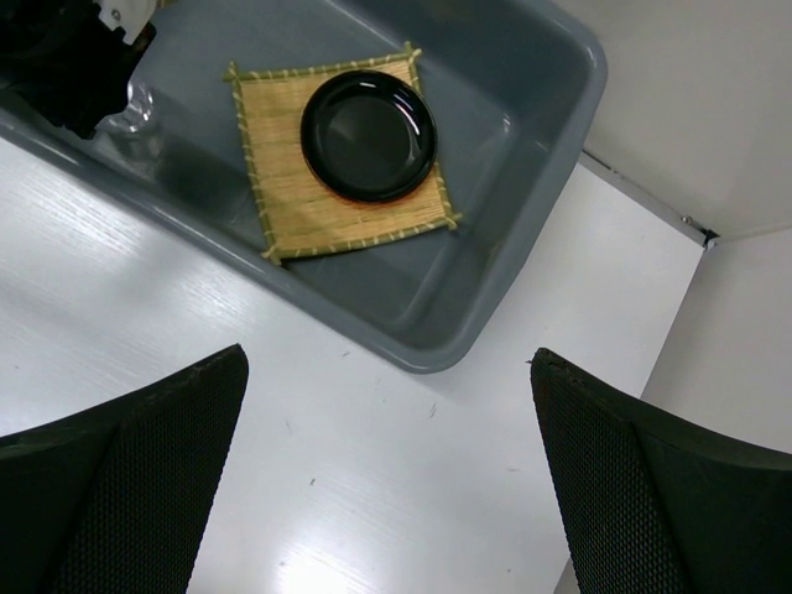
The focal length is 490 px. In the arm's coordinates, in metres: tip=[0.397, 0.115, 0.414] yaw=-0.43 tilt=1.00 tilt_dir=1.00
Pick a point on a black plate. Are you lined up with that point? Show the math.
Black plate: at (369, 135)
Where the gripper would land, going straight down: (328, 352)
Offset right in the picture ≈ 0.039 m
Offset up in the picture ≈ 0.243 m
Picture right, in the arm's axes = (cos(yaw), sin(yaw)) = (cos(-0.43), sin(-0.43)) = (0.909, -0.417)
Picture up, in the arm's axes = (-sin(yaw), cos(yaw)) = (0.417, 0.909)
Move = offset right × picture right + offset up × picture up = 0.039 × (0.909, -0.417) + 0.243 × (0.417, 0.909) = (0.137, 0.205) m
Target = tip + move = (0.397, 0.115) + (0.137, 0.205) = (0.534, 0.320) m
Distance to move = √(0.137² + 0.205²) = 0.247 m
Lined up (within 0.02 m)? 0.247 ≥ 0.02, so no
